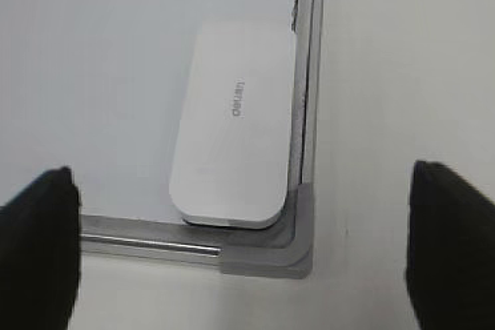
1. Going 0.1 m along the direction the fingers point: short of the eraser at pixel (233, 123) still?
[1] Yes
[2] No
1
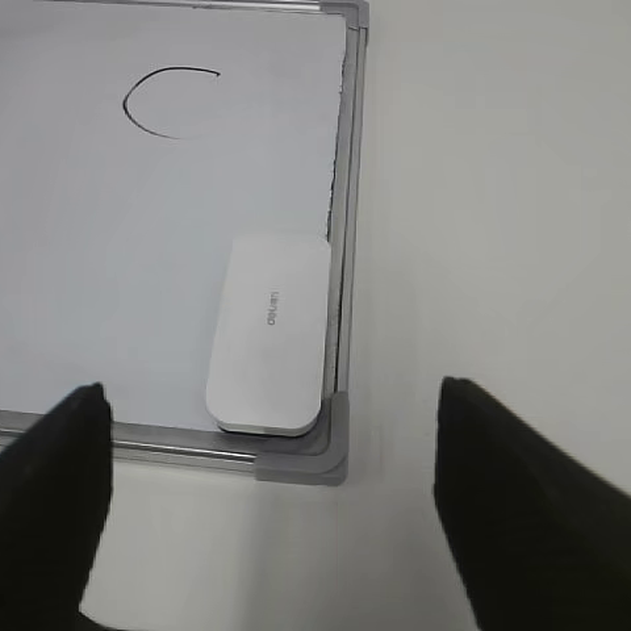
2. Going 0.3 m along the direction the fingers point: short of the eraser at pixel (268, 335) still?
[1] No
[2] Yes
1
